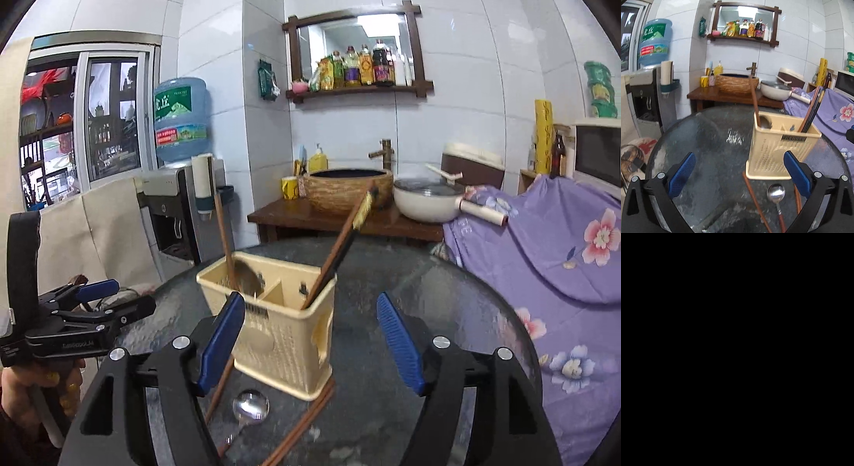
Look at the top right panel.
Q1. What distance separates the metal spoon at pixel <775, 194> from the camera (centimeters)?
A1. 18.9 centimeters

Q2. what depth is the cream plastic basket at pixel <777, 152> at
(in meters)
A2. 0.196 meters

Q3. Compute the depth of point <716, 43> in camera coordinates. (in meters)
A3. 1.016 meters

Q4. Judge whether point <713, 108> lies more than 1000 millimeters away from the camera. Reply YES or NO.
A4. NO

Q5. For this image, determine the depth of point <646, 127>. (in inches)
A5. 28.0 inches

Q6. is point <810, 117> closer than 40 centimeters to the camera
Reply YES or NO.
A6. YES

